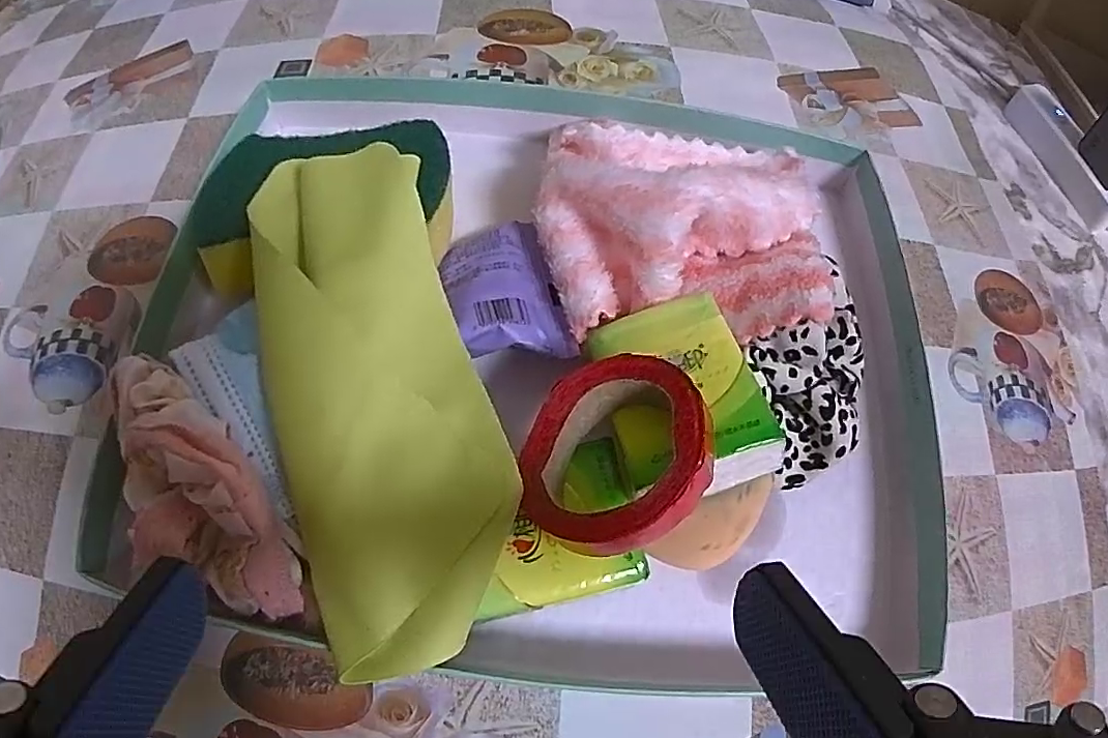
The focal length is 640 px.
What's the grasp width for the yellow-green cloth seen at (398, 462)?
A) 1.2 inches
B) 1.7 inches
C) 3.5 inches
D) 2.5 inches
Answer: D)
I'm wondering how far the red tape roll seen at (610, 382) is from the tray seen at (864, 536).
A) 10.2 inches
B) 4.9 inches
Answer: B)
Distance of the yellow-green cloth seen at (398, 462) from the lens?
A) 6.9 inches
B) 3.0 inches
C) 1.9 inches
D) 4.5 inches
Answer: A)
